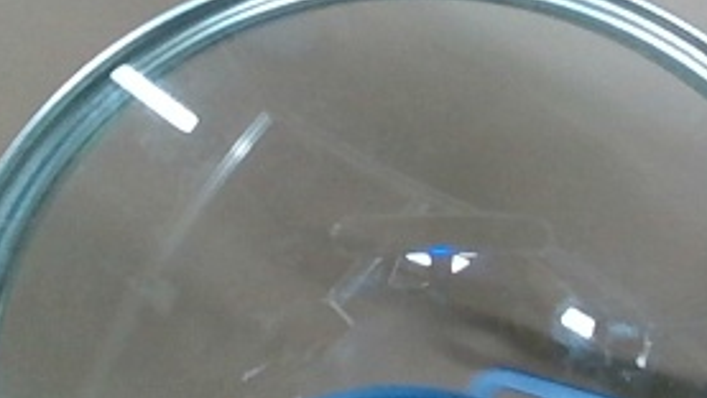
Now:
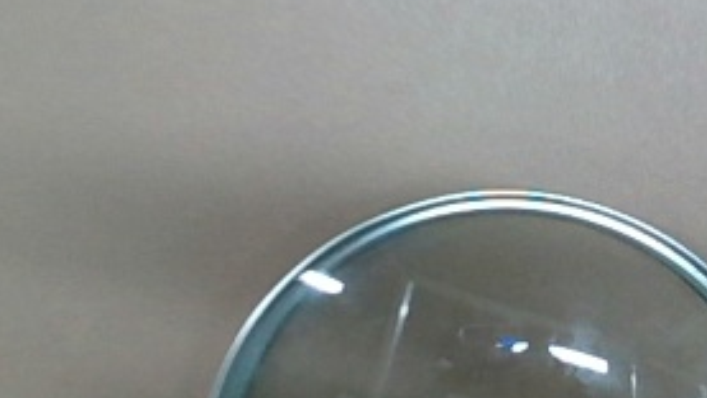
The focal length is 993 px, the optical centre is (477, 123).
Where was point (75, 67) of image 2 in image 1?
out of view
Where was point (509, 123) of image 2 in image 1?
out of view
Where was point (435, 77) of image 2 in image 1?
out of view
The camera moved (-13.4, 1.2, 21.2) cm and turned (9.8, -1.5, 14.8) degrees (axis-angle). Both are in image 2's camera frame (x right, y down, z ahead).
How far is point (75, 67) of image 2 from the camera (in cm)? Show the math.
Match in image 1: out of view, so can't triangulate
Depth by eye ≈ 27.7 cm
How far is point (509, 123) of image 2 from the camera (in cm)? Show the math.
Match in image 1: out of view, so can't triangulate
Depth by eye ≈ 27.5 cm
